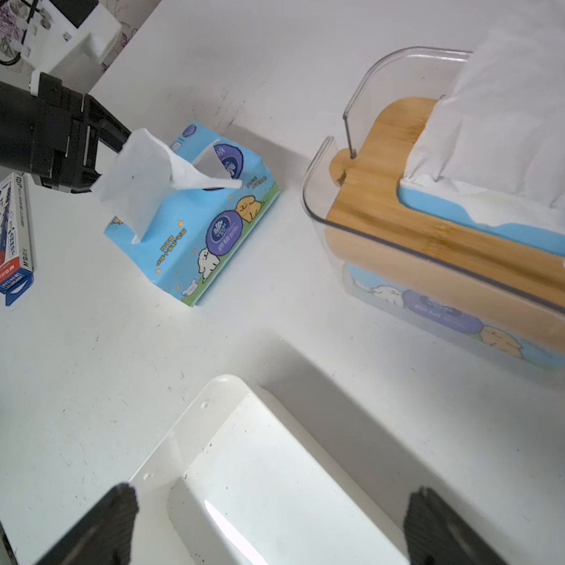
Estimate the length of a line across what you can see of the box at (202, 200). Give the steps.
Physical size ~ 13.1 cm
Endpoints: (144, 273), (244, 148)
Size in the image = sqrt((244 - 144)**2 + (273 - 148)**2) = 160 px
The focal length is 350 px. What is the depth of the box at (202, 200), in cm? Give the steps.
Depth = focal length * physical size / size in the image = 350 * 13.1 / 160 = 28.7 cm
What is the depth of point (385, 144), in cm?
22.9
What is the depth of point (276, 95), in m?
0.39
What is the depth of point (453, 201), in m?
0.21
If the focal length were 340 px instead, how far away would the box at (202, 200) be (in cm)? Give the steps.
Depth = focal length * physical size / size in the image = 340 * 13.1 / 160 = 27.8 cm
